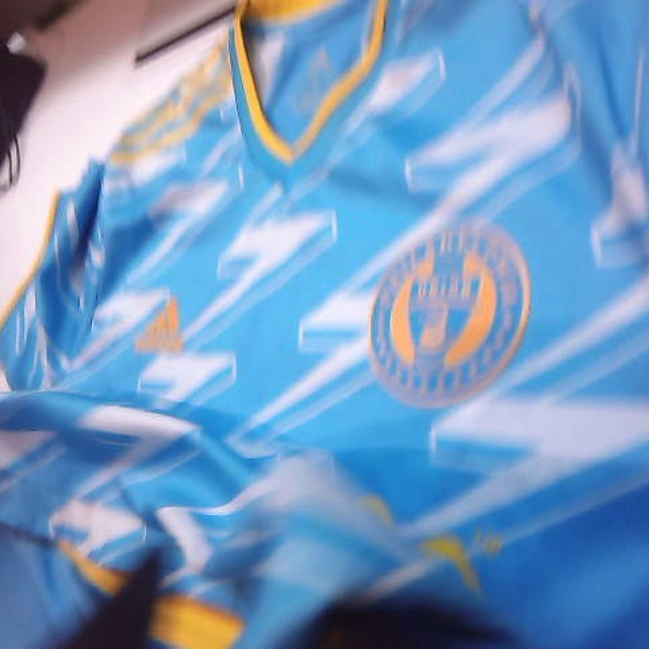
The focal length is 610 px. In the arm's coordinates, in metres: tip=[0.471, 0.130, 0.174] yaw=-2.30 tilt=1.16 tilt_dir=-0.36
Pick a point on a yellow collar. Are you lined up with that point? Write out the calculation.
Yellow collar: pixel (302, 95)
Spot straight below the gripper: (563, 607)
Offset right in the picture ≈ -0.101 m
Offset up in the picture ≈ 0.271 m
Picture right, in the arm's axes = (cos(yaw), sin(yaw)) = (cos(-2.30), sin(-2.30)) = (-0.666, -0.746)
Picture up, in the arm's axes = (-sin(yaw), cos(yaw)) = (0.746, -0.666)
Move = offset right × picture right + offset up × picture up = -0.101 × (-0.666, -0.746) + 0.271 × (0.746, -0.666) = (0.269, -0.105) m
New position = tip + move = (0.471, 0.130) + (0.269, -0.105) = (0.740, 0.025) m
Distance to move = √(0.269² + (-0.105)²) = 0.289 m
Lined up (within 0.02 m)? 0.289 ≥ 0.02, so no
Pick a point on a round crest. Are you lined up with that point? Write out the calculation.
Round crest: pixel (449, 315)
Spot straight below the gripper: (563, 607)
Offset right in the picture ≈ -0.024 m
Offset up in the picture ≈ 0.103 m
Picture right, in the arm's axes = (cos(yaw), sin(yaw)) = (cos(-2.30), sin(-2.30)) = (-0.666, -0.746)
Picture up, in the arm's axes = (-sin(yaw), cos(yaw)) = (0.746, -0.666)
Move = offset right × picture right + offset up × picture up = -0.024 × (-0.666, -0.746) + 0.103 × (0.746, -0.666) = (0.093, -0.051) m
New position = tip + move = (0.471, 0.130) + (0.093, -0.051) = (0.564, 0.079) m
Distance to move = √(0.093² + (-0.051)²) = 0.106 m
Lined up (within 0.02 m)? 0.106 ≥ 0.02, so no
